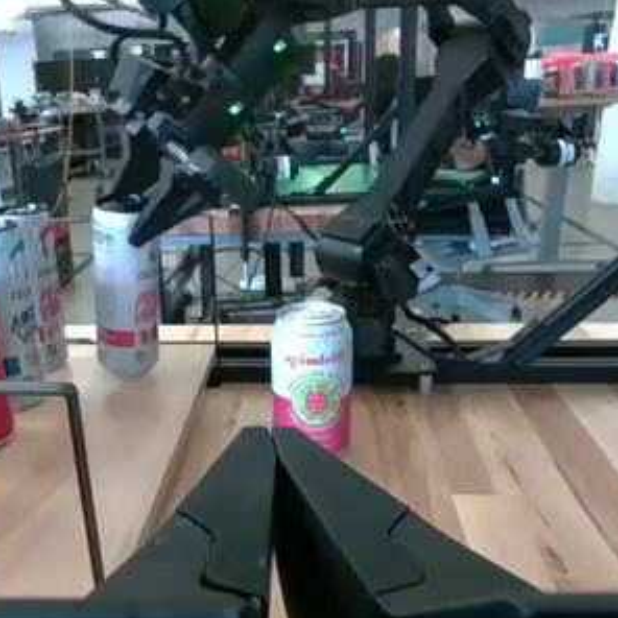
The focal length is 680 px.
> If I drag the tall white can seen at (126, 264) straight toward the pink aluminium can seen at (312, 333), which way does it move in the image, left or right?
Right
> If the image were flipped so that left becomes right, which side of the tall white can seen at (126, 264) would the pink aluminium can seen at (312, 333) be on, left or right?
Left
